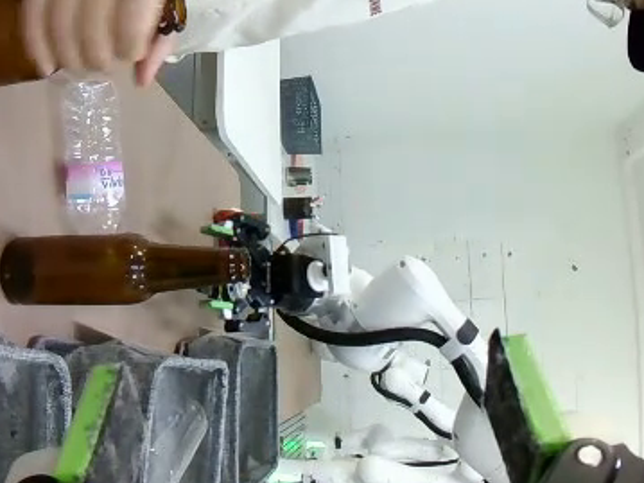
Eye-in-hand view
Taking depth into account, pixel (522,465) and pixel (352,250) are 12.2 ft apart.
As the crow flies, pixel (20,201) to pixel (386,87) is 9.6 ft.
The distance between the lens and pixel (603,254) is 11.5 ft.
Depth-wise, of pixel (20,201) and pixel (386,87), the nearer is pixel (20,201).
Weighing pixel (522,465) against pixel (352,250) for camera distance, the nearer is pixel (522,465).
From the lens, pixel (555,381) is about 11.4 ft away.
